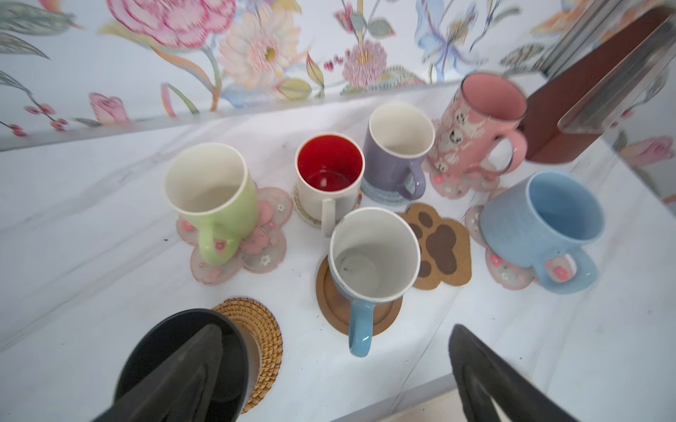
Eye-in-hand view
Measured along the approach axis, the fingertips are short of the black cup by 6.5 centimetres.
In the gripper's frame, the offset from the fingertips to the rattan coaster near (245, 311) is 10.3 centimetres left, 14.3 centimetres down and 13.8 centimetres forward.
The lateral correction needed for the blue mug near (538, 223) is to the right.
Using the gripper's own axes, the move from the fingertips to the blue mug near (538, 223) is 23.5 centimetres right, 5.0 centimetres down and 16.8 centimetres forward.
